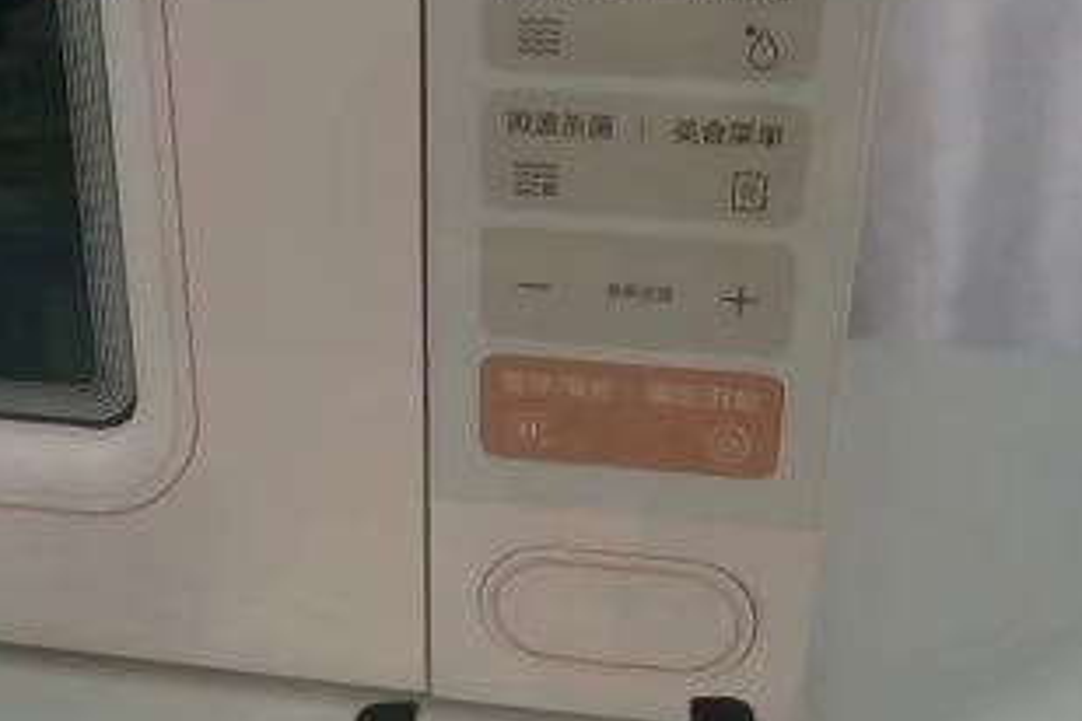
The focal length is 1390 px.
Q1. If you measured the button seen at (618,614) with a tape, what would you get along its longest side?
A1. 58 mm

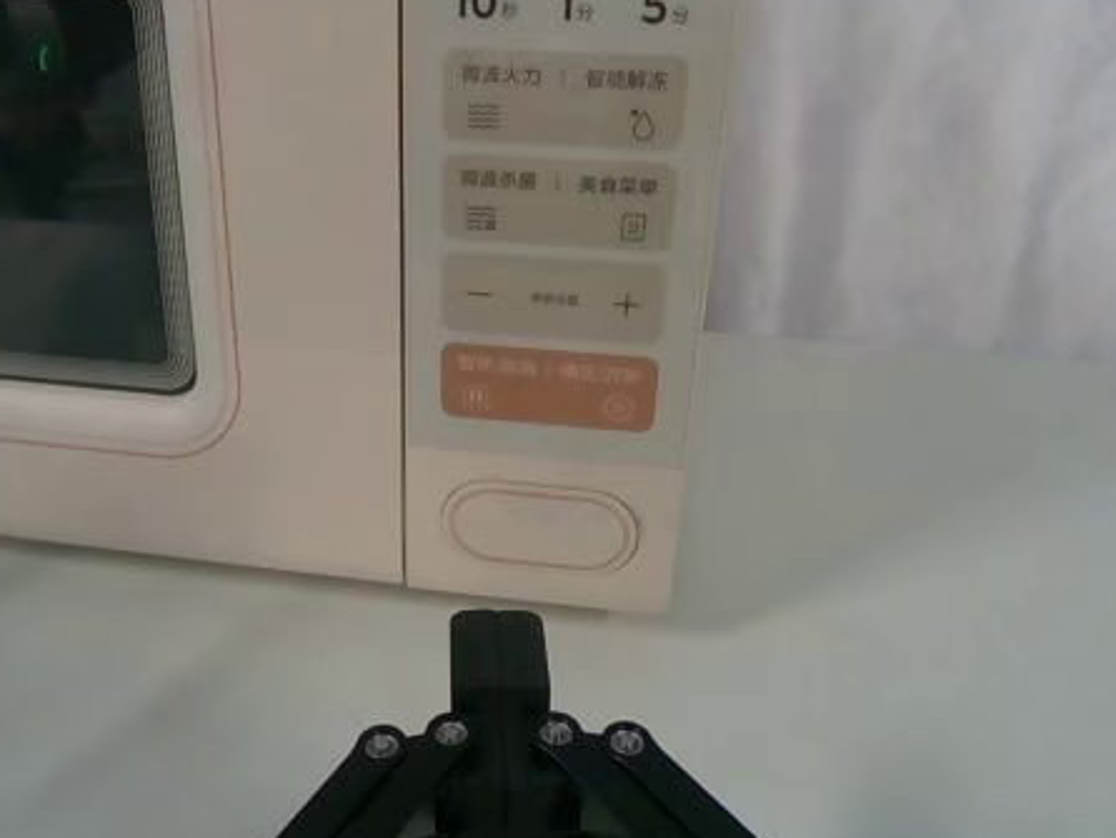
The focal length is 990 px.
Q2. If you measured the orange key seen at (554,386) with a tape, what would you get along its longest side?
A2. 58 mm

